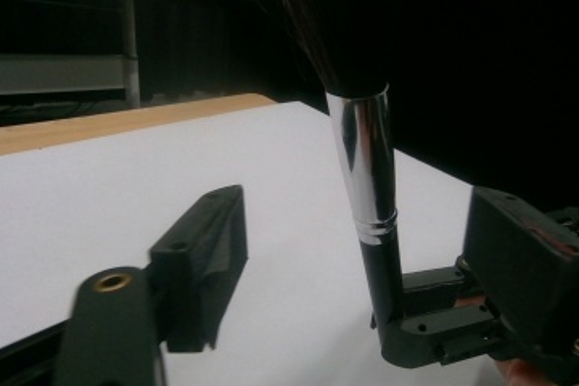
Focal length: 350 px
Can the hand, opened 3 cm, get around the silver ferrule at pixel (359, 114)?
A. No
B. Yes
B.
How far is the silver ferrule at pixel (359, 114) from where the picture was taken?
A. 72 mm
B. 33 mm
A.
